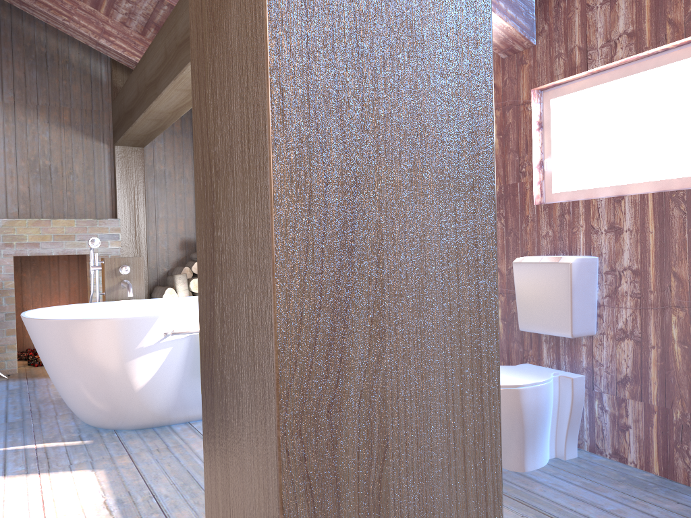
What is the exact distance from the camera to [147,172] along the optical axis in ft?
18.8

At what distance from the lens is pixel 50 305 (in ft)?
21.0

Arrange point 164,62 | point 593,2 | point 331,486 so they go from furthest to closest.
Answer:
1. point 164,62
2. point 593,2
3. point 331,486

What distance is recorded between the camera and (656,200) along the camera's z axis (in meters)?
2.44

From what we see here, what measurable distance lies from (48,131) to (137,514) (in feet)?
13.7

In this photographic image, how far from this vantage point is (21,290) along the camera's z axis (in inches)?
246

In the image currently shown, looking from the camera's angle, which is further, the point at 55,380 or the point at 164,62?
the point at 164,62

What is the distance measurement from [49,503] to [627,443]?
2.40 meters

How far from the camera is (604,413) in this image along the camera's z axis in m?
2.69

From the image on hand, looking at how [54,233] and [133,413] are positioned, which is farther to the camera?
[54,233]

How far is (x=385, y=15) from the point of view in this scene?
22.4 inches

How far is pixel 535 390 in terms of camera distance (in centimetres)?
249

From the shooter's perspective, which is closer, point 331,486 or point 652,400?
point 331,486

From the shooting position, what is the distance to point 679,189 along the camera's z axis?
2.43 meters

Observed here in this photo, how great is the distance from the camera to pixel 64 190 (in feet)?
17.7

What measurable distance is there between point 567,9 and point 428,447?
275 cm

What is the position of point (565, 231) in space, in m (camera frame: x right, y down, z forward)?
(1.05, -0.13, 2.85)

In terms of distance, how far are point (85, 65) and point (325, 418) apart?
5.80 meters

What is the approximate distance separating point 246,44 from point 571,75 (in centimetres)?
259

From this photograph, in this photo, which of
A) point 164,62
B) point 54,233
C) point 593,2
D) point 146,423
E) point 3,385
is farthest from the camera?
point 54,233

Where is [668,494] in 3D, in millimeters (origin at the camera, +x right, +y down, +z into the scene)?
(1233, 898, 2286)

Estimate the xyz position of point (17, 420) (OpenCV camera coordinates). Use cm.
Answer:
(-196, 96, 357)

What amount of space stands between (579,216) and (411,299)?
2.43m
